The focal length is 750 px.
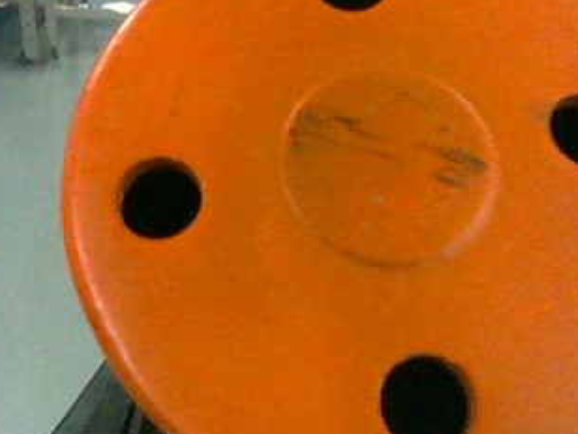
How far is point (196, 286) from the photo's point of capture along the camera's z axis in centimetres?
7.6

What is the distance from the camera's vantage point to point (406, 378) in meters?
0.080

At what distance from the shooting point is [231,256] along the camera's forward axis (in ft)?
0.255

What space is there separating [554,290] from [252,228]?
0.030 m

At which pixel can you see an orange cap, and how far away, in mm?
(395,213), 79 mm

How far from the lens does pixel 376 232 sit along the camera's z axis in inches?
3.09

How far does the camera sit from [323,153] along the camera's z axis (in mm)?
81

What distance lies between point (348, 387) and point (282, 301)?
0.41 inches

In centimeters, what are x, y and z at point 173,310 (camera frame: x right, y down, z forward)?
(-1.1, 0.9, 7.5)

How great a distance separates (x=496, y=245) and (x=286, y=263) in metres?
0.021

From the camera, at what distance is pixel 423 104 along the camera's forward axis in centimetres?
8.2

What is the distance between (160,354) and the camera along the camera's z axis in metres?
0.073

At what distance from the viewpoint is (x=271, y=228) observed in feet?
0.259

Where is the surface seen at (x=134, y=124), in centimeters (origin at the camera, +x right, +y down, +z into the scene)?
(-1.6, -1.0, 7.9)
